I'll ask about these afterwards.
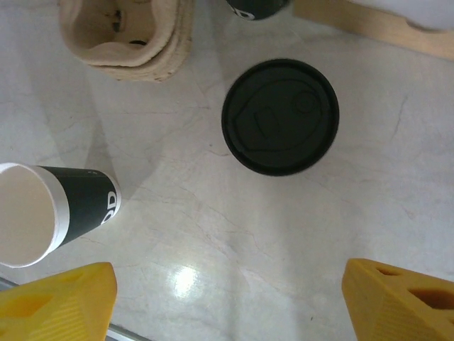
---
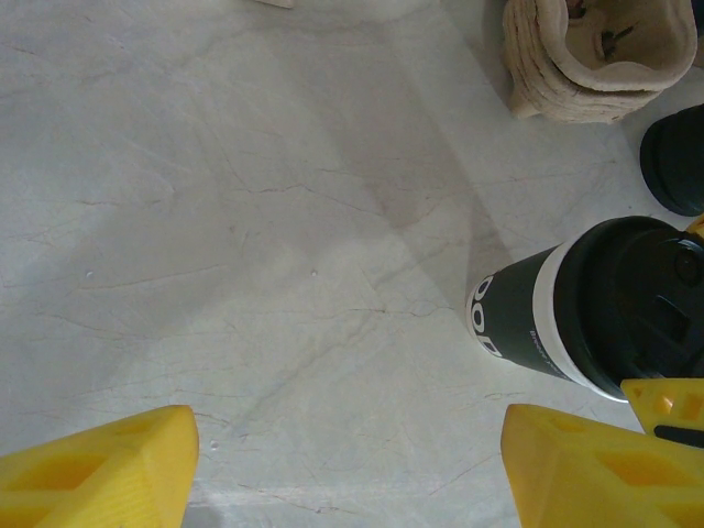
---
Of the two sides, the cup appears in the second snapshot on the right.
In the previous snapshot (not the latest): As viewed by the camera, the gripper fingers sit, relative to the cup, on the right.
